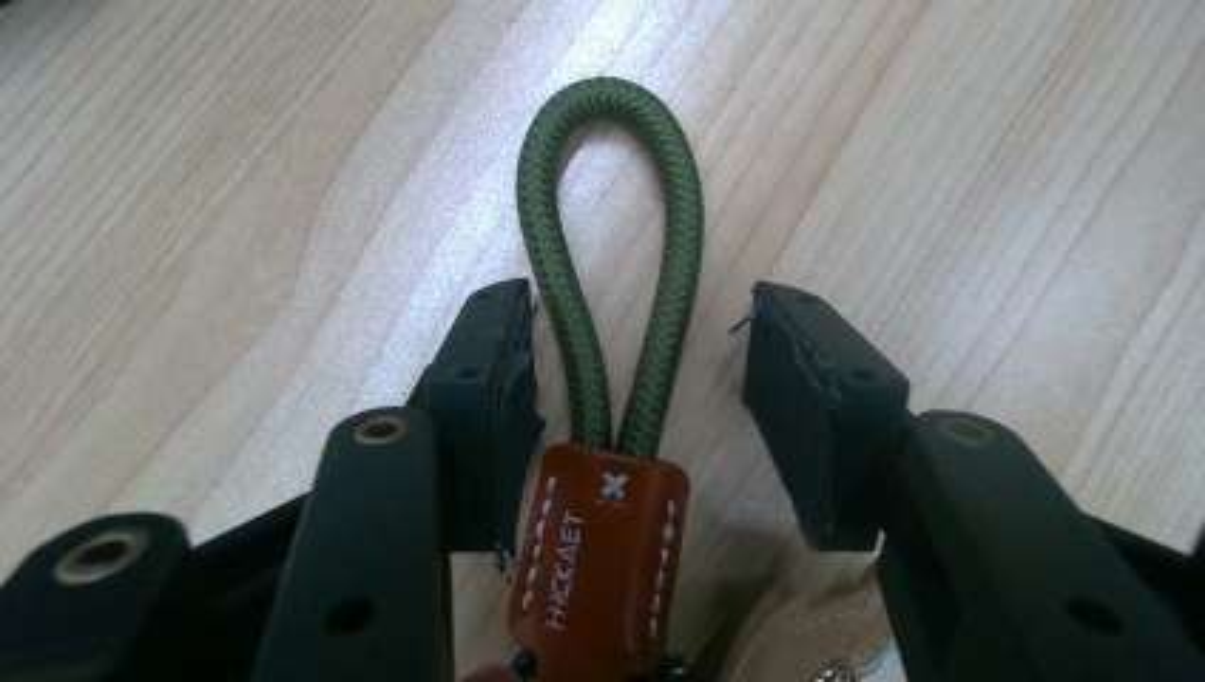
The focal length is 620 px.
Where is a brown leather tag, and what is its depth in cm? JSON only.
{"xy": [598, 555], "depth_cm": 9.8}
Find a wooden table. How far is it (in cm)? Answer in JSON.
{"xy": [260, 171], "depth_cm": 11.1}
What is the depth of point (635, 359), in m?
0.11
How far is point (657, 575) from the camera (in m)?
0.10
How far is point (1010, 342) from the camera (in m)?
0.12
